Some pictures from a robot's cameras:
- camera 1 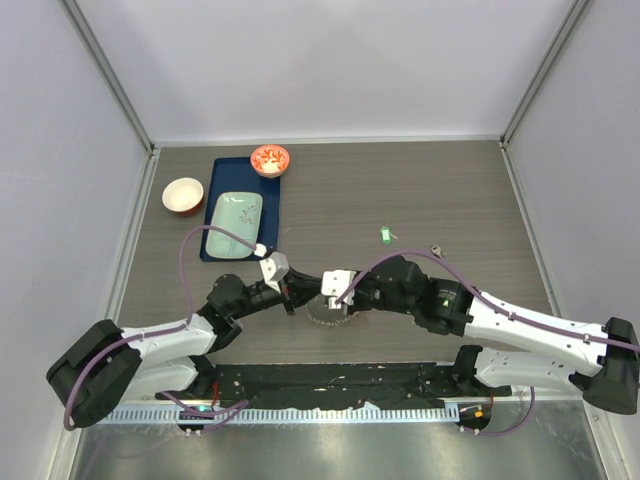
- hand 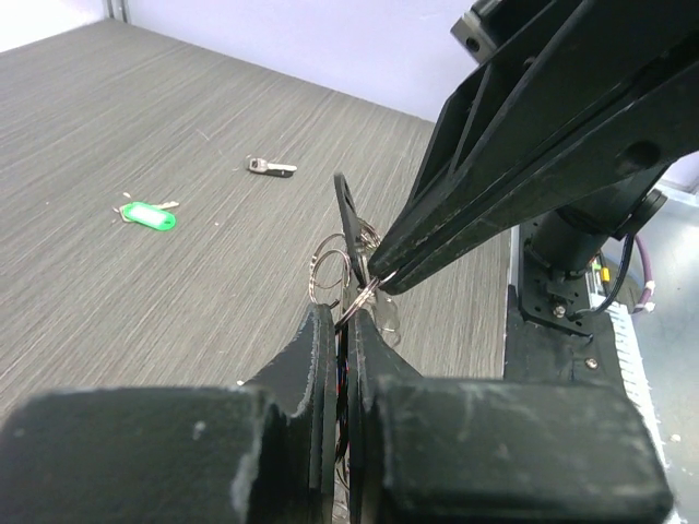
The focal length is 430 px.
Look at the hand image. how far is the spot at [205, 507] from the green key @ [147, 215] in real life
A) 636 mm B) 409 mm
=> B)
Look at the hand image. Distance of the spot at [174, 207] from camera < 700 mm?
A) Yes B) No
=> A)
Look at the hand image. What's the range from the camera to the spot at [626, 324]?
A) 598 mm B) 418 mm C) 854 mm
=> B)
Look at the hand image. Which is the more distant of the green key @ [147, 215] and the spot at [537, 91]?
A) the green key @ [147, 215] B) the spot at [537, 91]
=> A)
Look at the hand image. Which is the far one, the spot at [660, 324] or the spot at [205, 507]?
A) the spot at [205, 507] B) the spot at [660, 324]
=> B)
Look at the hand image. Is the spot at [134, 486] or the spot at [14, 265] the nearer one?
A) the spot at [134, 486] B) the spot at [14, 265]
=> A)
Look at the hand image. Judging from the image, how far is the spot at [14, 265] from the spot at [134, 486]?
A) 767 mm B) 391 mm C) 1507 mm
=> B)
